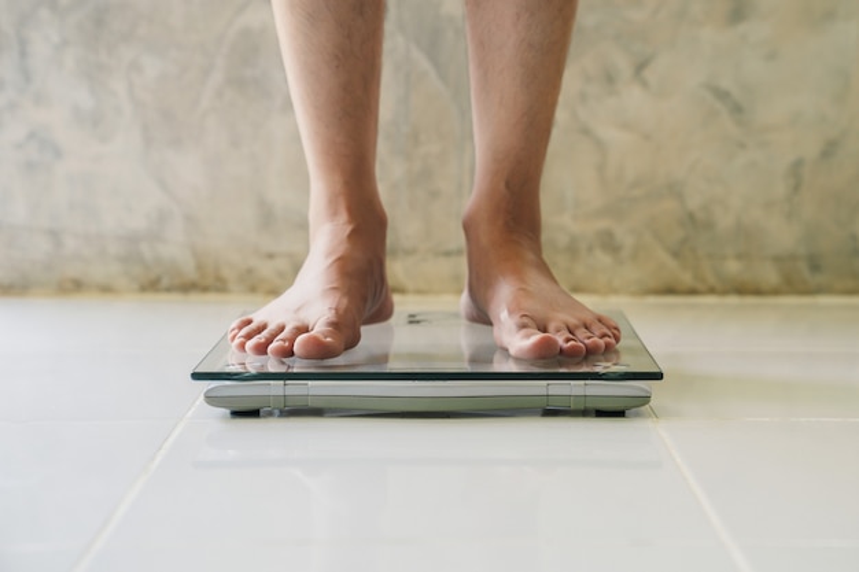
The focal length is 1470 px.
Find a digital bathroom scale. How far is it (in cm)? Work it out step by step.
Position in the image: (430, 373)
Edge pixels: (191, 377), (660, 373)
Size in the image = √((660 - 191)² + (377 - 373)²) = 469 px
True size ≈ 31.0 cm
Depth = focal length · true size / size in the image = 1470 · 31.0 / 469 = 97.2 cm
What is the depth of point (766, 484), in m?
0.849
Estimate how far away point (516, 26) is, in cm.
112.4
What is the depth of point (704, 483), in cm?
85.1
